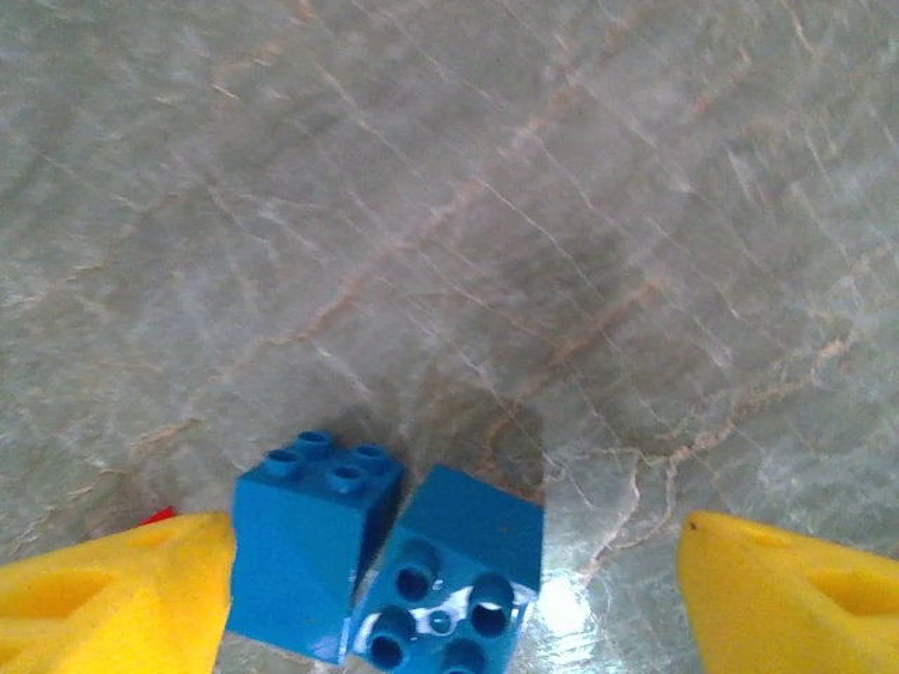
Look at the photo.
the blue lego seen at (x=316, y=506) camera range: 12.1 cm
the blue lego seen at (x=316, y=506) left/right of gripper: Left
